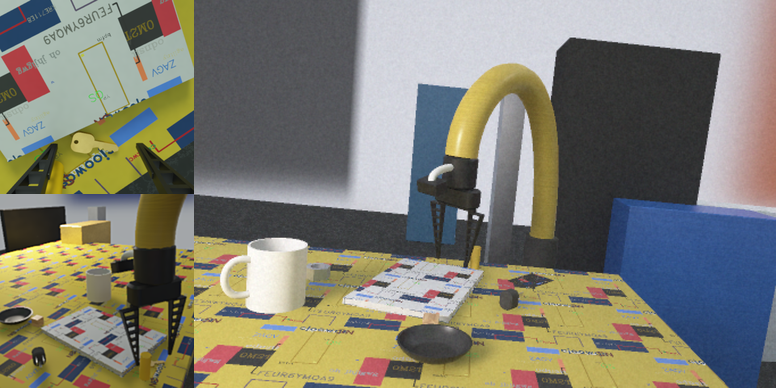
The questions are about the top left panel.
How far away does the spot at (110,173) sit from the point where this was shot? 7.6 inches
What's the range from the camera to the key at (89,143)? 7.0 inches
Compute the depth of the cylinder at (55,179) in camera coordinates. 6.3 inches
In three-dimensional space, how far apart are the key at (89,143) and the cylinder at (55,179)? 1.6 inches
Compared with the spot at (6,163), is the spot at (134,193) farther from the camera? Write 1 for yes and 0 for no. 1
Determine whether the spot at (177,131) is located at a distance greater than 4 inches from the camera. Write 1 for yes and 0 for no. 1
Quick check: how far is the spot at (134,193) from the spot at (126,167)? 42.3 inches
